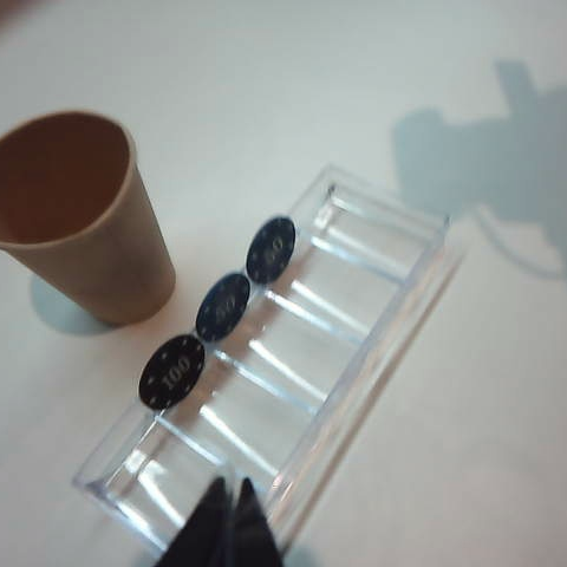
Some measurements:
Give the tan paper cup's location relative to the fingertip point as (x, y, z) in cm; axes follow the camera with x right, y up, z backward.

(-9.9, 8.0, -16.1)

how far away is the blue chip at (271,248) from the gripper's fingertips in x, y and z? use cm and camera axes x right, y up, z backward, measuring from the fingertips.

(0.3, 5.7, -17.9)

